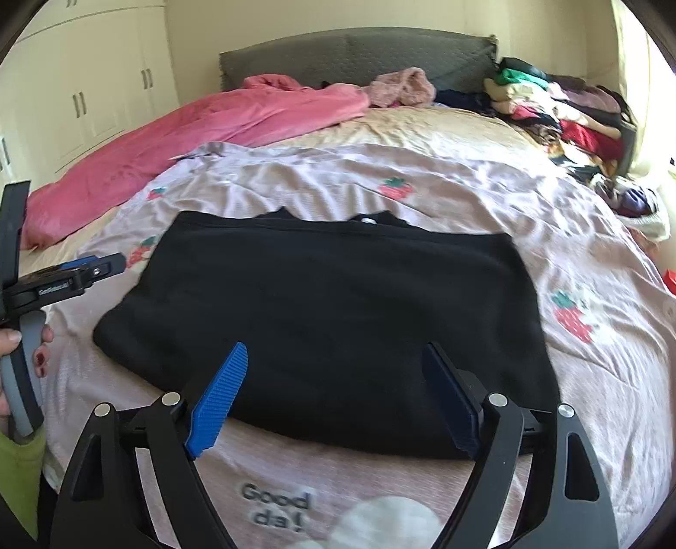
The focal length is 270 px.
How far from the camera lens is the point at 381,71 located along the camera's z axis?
143.9cm

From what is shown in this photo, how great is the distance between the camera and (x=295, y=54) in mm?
1480

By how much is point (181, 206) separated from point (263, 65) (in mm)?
1932

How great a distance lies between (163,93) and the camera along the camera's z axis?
177.6cm

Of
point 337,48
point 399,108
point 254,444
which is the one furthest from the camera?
point 337,48

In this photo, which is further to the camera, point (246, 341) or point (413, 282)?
point (413, 282)

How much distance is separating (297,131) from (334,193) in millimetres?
577

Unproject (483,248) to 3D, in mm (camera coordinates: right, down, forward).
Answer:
(147, -27, 240)

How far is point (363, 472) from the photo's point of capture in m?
0.13

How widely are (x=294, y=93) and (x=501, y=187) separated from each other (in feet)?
2.94

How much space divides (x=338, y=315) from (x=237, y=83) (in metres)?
2.32

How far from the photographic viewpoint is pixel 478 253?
0.24m

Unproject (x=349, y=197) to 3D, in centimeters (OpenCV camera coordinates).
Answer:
(1.7, -11.1, 37.2)

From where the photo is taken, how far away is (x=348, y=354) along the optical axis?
0.18 m

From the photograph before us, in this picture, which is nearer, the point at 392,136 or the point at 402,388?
the point at 402,388

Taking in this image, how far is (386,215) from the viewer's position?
0.31 metres

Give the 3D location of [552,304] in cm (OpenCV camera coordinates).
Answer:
(21.6, 2.9, 20.2)

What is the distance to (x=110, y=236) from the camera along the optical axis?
0.39 metres

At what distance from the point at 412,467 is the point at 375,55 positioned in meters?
2.09

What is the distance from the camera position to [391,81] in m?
1.25

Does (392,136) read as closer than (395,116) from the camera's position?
Yes

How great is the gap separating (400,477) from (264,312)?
0.520 feet

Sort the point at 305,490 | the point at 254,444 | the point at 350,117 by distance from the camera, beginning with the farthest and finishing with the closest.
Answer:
1. the point at 350,117
2. the point at 254,444
3. the point at 305,490
